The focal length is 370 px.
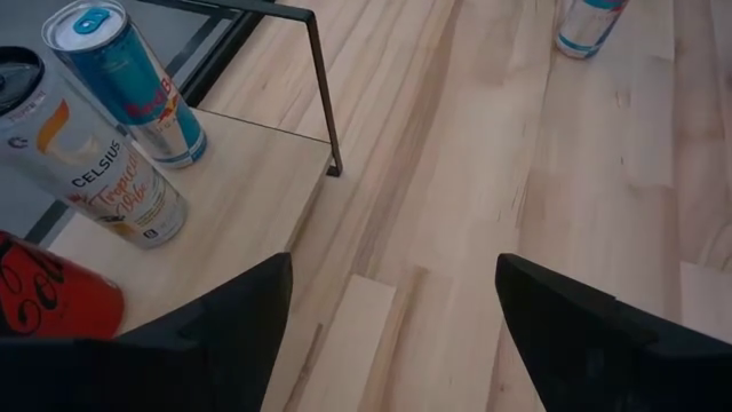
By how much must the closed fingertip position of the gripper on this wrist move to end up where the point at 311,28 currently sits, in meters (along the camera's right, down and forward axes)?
(-0.046, -0.135, 0.126)

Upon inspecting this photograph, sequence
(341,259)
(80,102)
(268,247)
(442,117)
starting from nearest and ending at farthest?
(80,102), (268,247), (341,259), (442,117)

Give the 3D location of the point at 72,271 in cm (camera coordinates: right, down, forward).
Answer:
(-19.4, 4.1, 24.0)

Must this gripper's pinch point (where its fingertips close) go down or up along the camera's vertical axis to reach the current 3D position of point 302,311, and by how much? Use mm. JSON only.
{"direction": "down", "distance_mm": 71}

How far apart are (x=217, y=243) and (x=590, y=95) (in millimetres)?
430

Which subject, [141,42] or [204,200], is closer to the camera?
[141,42]

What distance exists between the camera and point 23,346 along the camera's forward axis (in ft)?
0.111

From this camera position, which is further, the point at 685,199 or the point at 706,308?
the point at 685,199

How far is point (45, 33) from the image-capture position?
237mm

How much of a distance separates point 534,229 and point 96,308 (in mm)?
362

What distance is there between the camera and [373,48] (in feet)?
1.568

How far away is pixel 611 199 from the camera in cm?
36.0

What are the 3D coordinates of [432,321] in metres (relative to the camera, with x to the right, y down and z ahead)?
(0.055, 0.095, 0.315)

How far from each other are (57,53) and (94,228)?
15.1 cm

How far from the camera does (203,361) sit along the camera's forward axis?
0.186ft

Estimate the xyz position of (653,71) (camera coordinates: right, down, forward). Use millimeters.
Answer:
(340, -164, 436)

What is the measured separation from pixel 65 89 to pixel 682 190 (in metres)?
0.504

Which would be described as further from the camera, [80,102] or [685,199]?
[685,199]

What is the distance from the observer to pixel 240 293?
75mm

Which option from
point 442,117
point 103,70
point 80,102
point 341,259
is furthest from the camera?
point 442,117

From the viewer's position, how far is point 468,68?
0.453m

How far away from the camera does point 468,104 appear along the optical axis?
0.425 m

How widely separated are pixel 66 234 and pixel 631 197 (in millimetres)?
524

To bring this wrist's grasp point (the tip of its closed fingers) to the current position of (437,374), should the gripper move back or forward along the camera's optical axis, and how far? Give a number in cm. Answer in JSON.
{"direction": "forward", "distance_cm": 18.6}

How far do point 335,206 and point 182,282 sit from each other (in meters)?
0.152

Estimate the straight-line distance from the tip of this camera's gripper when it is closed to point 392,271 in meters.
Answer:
0.231

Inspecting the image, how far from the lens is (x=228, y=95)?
450 millimetres
